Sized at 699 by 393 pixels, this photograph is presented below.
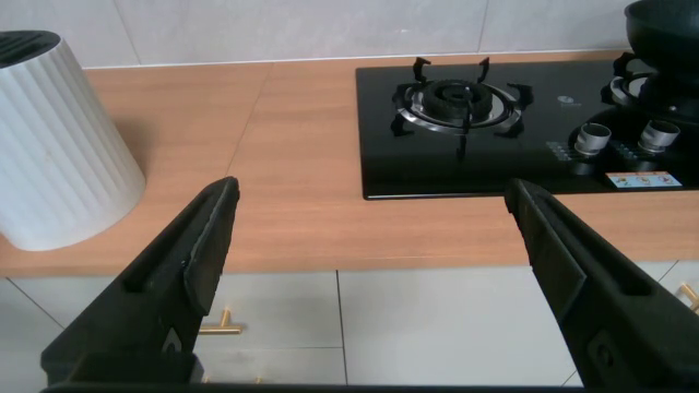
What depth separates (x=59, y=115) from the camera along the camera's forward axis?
357mm

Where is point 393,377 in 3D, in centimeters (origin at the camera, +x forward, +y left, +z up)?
(63.8, -7.7, -32.5)

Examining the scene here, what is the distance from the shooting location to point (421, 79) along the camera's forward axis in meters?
0.664

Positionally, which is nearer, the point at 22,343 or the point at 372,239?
the point at 372,239

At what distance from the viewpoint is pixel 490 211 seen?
439mm

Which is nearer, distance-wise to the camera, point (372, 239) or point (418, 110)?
point (372, 239)

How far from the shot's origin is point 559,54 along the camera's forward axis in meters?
0.796

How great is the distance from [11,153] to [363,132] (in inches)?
16.12

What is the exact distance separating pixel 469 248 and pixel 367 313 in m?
0.179

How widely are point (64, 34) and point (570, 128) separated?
104.2 centimetres

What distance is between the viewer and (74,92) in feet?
1.217

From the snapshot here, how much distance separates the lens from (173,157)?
0.534 m

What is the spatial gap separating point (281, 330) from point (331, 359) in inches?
5.19

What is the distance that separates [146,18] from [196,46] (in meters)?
0.109

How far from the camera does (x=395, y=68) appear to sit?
706 mm

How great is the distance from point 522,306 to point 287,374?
1.403 ft

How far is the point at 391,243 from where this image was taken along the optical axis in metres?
0.412

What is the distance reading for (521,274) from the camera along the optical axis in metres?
0.432

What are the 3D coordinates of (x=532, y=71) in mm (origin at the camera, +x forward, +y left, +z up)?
(695, -354, 241)

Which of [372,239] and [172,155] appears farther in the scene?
[172,155]

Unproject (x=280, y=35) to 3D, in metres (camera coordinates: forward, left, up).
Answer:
(0.789, 0.156, 0.354)
